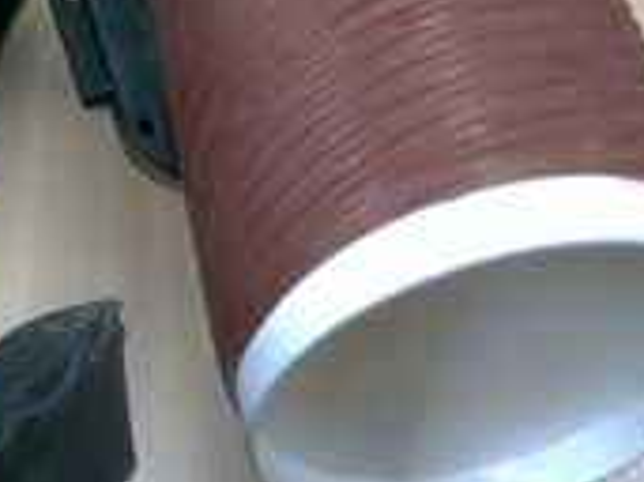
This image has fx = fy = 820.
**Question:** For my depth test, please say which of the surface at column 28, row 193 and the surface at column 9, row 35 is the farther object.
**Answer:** the surface at column 9, row 35

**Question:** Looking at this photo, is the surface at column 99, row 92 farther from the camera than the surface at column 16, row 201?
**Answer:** no

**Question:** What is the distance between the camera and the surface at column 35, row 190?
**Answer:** approx. 0.314 m

